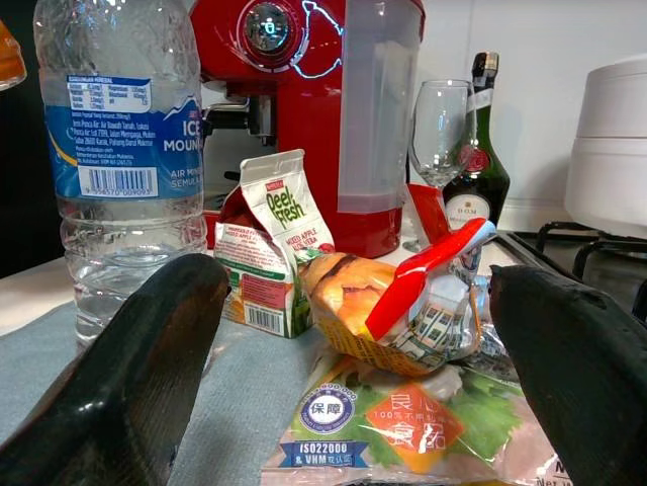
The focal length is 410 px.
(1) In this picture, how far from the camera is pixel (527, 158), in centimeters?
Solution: 57.1 cm
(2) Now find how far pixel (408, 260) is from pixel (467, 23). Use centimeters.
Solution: 54.9 cm
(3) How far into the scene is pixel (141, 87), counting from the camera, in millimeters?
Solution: 148 mm
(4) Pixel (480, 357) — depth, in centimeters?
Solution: 15.8 cm
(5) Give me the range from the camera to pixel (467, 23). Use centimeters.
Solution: 56.0 cm
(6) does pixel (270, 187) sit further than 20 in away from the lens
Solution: nope
